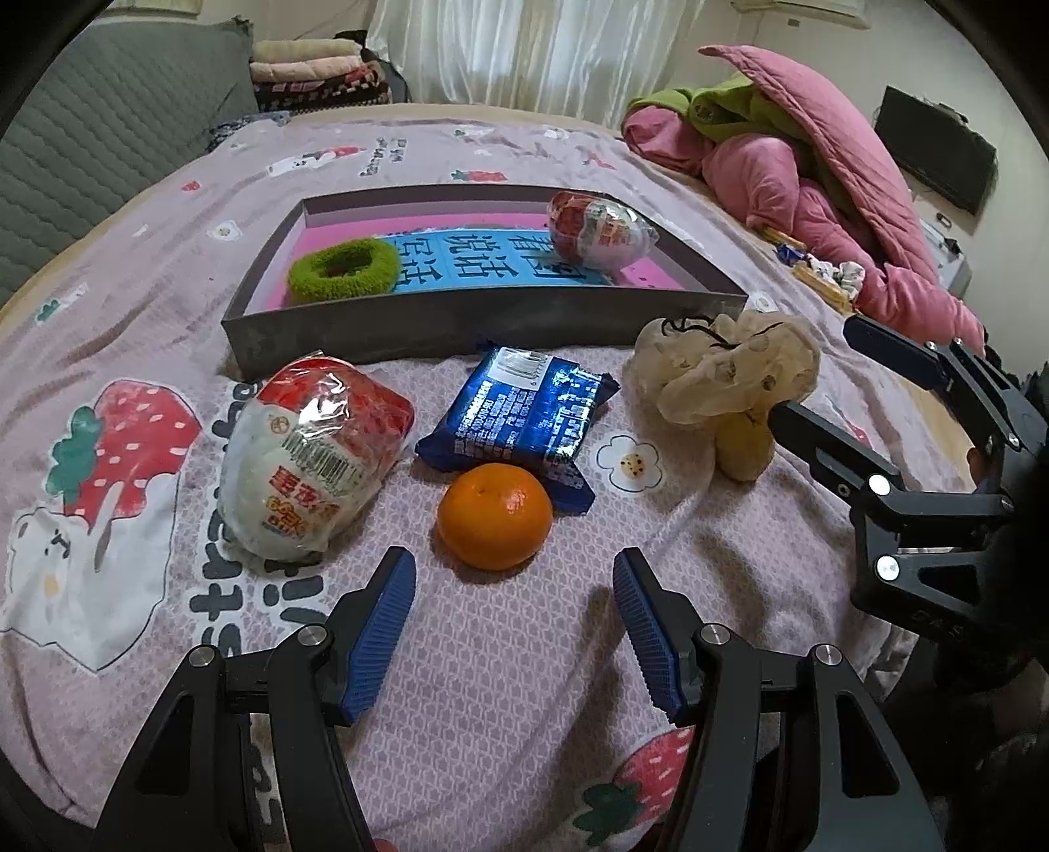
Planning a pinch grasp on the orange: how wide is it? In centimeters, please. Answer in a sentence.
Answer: The orange is approximately 3.7 centimetres in width.
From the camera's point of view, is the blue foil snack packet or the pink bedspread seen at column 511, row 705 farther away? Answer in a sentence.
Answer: For the pink bedspread seen at column 511, row 705 versus the blue foil snack packet, the deeper object is the blue foil snack packet.
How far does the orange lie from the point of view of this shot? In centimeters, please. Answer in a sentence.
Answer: From the lens, the orange is about 12.5 centimetres away.
